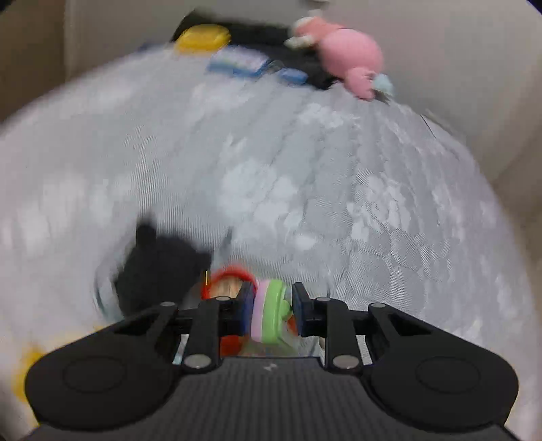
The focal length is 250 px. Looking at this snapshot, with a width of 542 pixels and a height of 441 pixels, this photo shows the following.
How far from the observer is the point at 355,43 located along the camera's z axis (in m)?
0.683

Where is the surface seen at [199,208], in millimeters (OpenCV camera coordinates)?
(-86, -23, 294)

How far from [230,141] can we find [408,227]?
0.331 meters

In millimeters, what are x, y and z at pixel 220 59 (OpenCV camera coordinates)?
(-136, -450, 556)

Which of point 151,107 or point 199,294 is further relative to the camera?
point 151,107

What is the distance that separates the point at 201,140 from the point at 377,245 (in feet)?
1.018

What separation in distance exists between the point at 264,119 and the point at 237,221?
0.863 feet

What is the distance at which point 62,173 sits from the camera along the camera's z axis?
0.847 ft

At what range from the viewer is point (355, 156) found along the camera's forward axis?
47.2 centimetres

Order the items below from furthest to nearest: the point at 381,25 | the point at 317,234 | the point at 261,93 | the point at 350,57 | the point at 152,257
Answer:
the point at 381,25
the point at 350,57
the point at 261,93
the point at 317,234
the point at 152,257

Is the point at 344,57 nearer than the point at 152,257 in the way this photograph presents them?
No

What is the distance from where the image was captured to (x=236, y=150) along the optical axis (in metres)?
0.377

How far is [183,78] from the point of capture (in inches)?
19.66

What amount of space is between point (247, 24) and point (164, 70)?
46.4 cm

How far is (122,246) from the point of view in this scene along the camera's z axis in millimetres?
235

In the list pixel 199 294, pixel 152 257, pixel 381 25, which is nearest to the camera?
pixel 152 257

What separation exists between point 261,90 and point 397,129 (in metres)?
0.431

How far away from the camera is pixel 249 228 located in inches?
11.78

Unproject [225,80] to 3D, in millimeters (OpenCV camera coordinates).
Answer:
(-112, -364, 539)

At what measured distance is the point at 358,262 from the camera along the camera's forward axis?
311 mm

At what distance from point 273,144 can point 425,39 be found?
1.033 meters

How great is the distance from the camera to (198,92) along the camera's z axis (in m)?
0.467

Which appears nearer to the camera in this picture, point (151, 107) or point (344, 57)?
point (151, 107)
